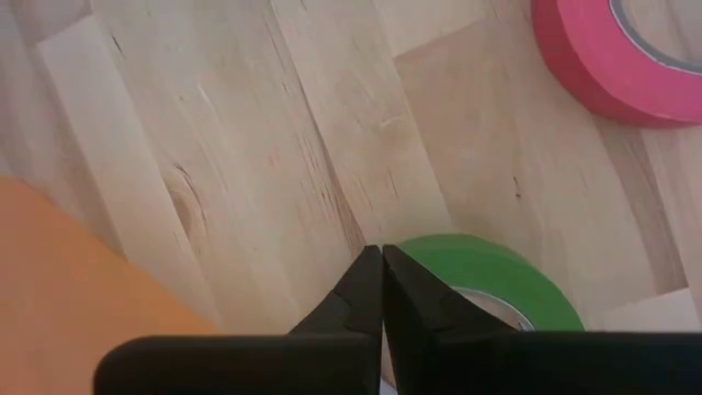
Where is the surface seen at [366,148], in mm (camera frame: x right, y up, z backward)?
(9, 25, -177)

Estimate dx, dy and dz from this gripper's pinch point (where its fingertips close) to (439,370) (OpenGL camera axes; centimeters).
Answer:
(0.4, -0.9, 5.2)

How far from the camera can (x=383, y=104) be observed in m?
0.174

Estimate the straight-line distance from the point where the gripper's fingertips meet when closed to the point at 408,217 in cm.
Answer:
7.3

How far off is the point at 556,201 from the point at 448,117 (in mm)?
65

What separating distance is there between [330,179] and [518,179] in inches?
3.60

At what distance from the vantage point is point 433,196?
0.176 metres

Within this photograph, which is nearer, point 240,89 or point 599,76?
point 599,76

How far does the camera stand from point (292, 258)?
190 millimetres

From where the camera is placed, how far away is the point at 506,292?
5.92 inches

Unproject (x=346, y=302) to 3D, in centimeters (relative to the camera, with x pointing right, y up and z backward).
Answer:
(0.0, -2.0, -6.8)

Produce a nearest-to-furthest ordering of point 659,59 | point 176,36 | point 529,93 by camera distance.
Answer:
point 659,59, point 529,93, point 176,36

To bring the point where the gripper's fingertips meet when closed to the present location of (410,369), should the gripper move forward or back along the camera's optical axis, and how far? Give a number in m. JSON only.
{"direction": "back", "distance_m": 0.038}

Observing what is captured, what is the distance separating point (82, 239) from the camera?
0.206 metres

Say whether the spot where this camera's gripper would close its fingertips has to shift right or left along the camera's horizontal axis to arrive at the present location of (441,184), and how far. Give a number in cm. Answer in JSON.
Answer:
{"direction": "right", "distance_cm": 3.5}

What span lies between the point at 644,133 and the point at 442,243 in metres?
0.104

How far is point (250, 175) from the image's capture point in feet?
0.616

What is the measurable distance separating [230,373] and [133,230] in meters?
0.201

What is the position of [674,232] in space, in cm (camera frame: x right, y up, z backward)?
(15.1, -1.5, -16.2)

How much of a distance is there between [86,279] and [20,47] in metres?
0.136

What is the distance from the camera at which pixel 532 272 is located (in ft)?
0.482

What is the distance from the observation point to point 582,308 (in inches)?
6.77

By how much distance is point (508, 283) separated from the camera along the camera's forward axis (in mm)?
150

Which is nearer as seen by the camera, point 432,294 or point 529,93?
point 432,294

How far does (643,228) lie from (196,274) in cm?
22.8

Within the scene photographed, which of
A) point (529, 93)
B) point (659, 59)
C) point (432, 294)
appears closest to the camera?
point (432, 294)

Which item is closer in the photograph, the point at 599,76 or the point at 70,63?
the point at 599,76
